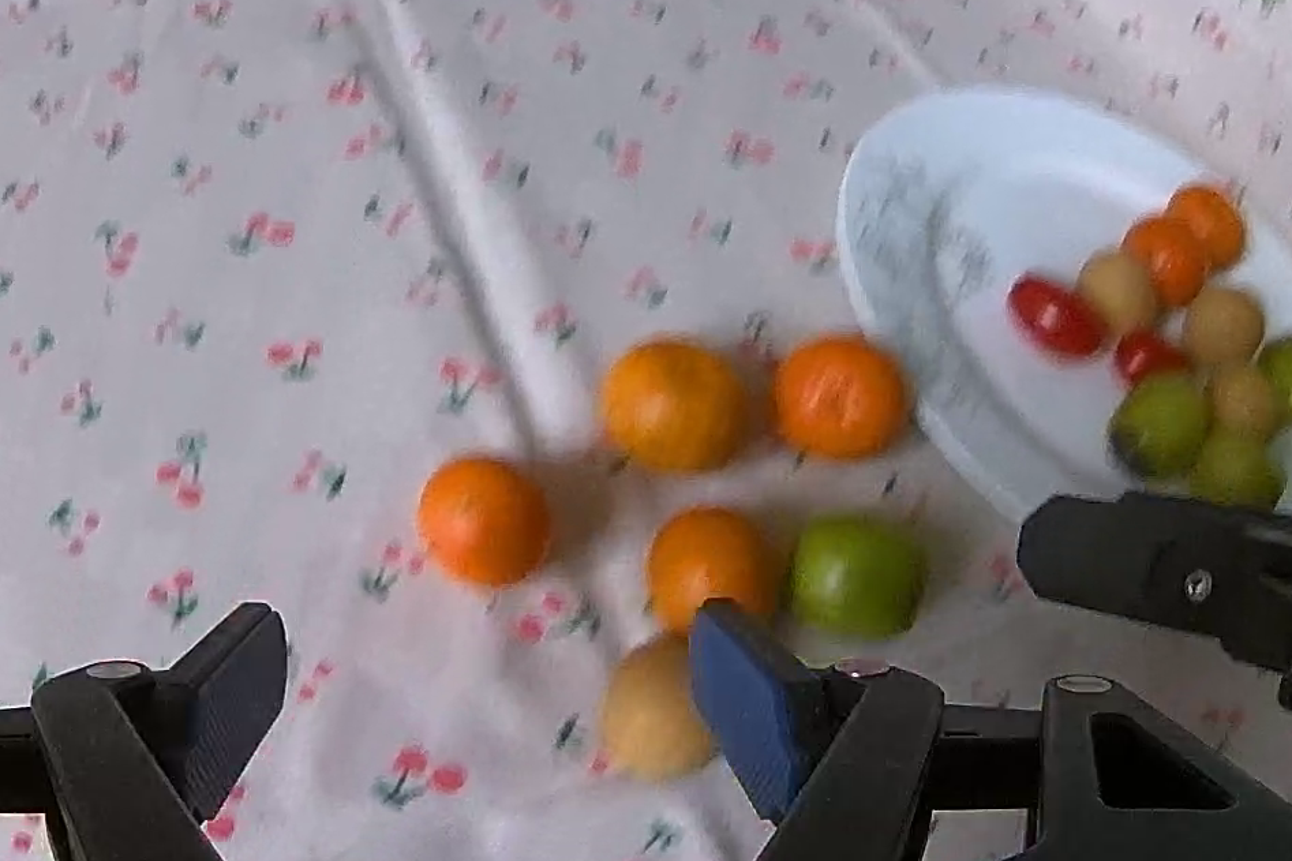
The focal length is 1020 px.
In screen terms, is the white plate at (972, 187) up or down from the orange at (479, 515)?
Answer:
Up.
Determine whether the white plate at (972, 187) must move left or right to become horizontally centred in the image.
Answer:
Left.
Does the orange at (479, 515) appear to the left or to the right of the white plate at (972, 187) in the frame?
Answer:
Left.
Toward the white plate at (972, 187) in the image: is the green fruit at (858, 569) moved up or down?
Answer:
Up.
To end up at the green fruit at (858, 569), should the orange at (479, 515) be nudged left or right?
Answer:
Right.
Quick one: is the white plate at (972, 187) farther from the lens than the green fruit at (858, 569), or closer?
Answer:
Farther.
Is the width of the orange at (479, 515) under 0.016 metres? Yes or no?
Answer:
No.
